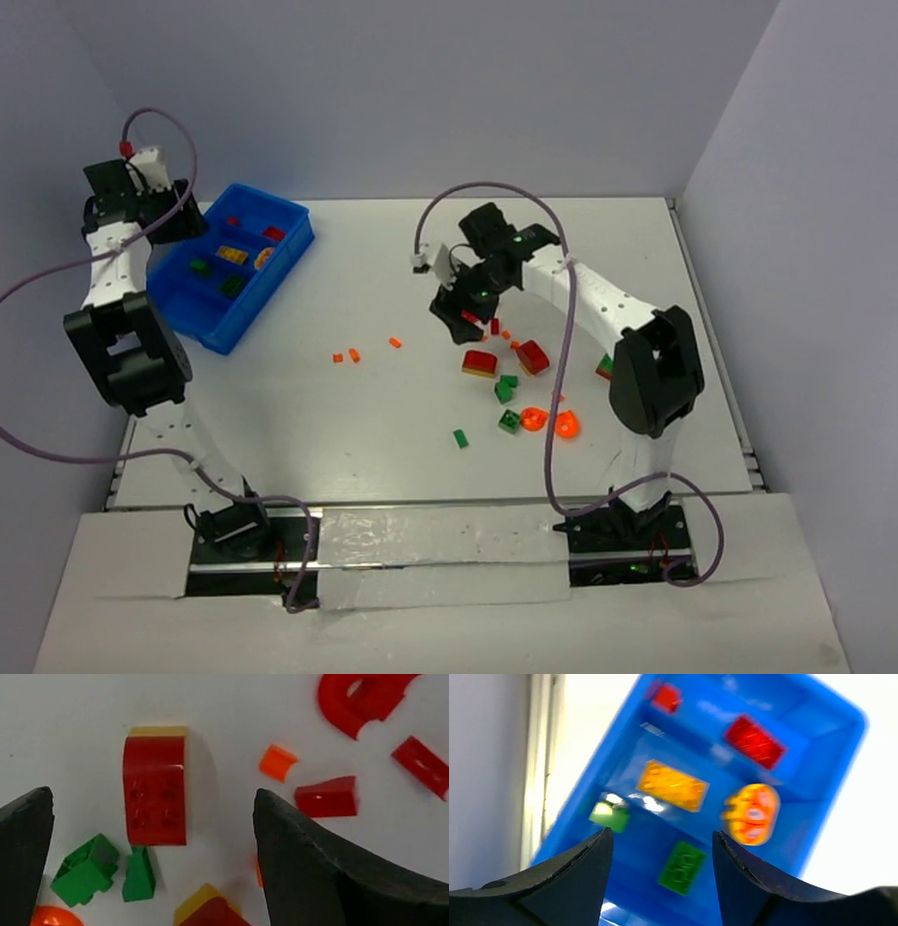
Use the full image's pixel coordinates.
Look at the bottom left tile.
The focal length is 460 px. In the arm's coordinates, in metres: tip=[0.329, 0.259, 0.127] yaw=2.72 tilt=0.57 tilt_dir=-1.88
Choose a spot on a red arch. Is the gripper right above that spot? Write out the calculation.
Red arch: pixel (365, 689)
Where the gripper would land: (175, 711)
Offset right in the image ~ 0.099 m
Offset up in the image ~ 0.016 m
Image right, in the arm's axes = (cos(yaw), sin(yaw)) = (cos(2.72), sin(2.72)) = (-0.912, 0.409)
Image up, in the arm's axes = (-sin(yaw), cos(yaw)) = (-0.409, -0.912)
Move = offset right * image right + offset up * image up = 0.099 * (-0.912, 0.409) + 0.016 * (-0.409, -0.912) = (-0.097, 0.026) m
Goal = tip + move = (0.329, 0.259) + (-0.097, 0.026) = (0.232, 0.285) m
Length of the move = sqrt((-0.097)**2 + 0.026**2) = 0.100 m
Lined up (within 0.02 m)? 0.100 >= 0.02, so no
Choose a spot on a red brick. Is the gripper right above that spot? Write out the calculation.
Red brick: pixel (157, 791)
Where the gripper would land: (175, 711)
Offset right in the image ~ -0.007 m
Offset up in the image ~ -0.033 m
Image right, in the arm's axes = (cos(yaw), sin(yaw)) = (cos(2.72), sin(2.72)) = (-0.912, 0.409)
Image up, in the arm's axes = (-sin(yaw), cos(yaw)) = (-0.409, -0.912)
Move = offset right * image right + offset up * image up = -0.007 * (-0.912, 0.409) + (-0.033) * (-0.409, -0.912) = (0.020, 0.027) m
Goal = tip + move = (0.329, 0.259) + (0.020, 0.027) = (0.349, 0.286) m
Length of the move = sqrt(0.020**2 + 0.027**2) = 0.034 m
Lined up (within 0.02 m)? 0.034 >= 0.02, so no
